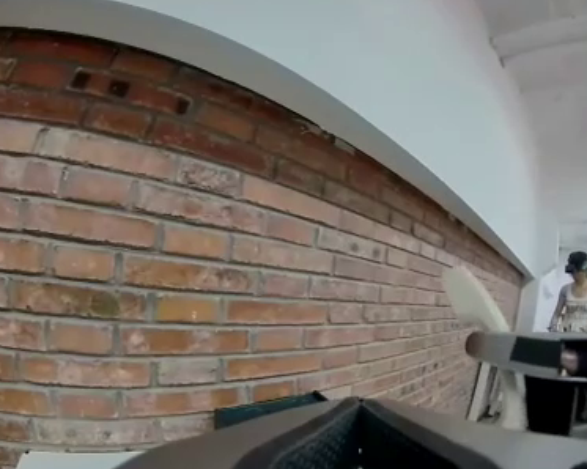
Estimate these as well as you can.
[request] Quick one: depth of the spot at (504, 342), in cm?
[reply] ~11.5 cm.
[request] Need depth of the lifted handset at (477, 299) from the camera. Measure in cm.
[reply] ~16.0 cm.
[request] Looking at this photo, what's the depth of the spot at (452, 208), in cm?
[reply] ~74.1 cm.
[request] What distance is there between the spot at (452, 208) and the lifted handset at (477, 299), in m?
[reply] ~0.728 m.
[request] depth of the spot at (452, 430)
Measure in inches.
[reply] ~2.1 in.
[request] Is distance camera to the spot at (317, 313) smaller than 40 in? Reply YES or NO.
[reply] YES.
